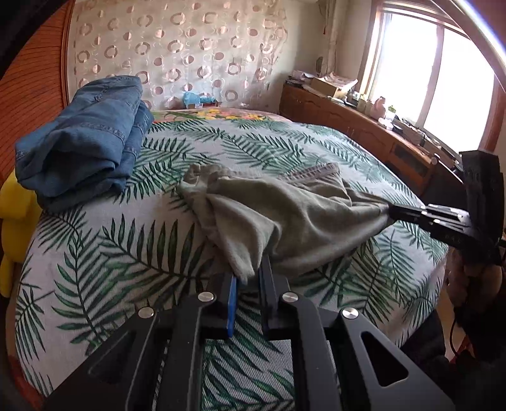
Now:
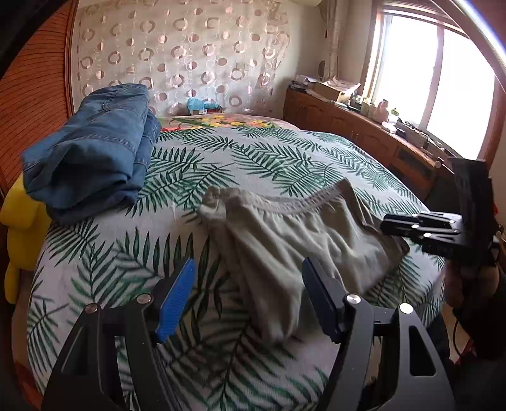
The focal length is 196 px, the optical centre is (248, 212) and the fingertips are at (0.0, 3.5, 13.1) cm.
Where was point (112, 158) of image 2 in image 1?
[100, 146]
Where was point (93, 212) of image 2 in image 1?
[81, 200]
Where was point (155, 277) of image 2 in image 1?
[138, 263]
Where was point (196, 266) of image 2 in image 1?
[180, 253]
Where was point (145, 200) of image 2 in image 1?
[133, 188]
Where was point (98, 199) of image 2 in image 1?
[86, 186]
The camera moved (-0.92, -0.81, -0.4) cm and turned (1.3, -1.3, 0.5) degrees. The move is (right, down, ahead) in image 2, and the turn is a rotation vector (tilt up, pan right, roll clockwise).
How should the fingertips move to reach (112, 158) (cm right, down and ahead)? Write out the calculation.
In image 1: (100, 146)
Lens distortion: too large to triangulate
Depth ≈ 15.3 cm
Right of the camera ≈ -13.3 cm
Down from the camera ≈ -5.3 cm
From the fingertips = (right, down, depth) - fingertips = (-13.3, -5.3, 15.3) - (0.0, 3.5, 13.1) = (-13.3, -8.8, 2.2) cm
Between the fingers? no
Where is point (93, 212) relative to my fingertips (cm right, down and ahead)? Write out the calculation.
In image 1: (81, 200)
Lens distortion: too large to triangulate
Depth ≈ 16.7 cm
Right of the camera ≈ -17.2 cm
Down from the camera ≈ -0.1 cm
From the fingertips = (right, down, depth) - fingertips = (-17.2, -0.1, 16.7) - (0.0, 3.5, 13.1) = (-17.2, -3.6, 3.6) cm
Between the fingers? no
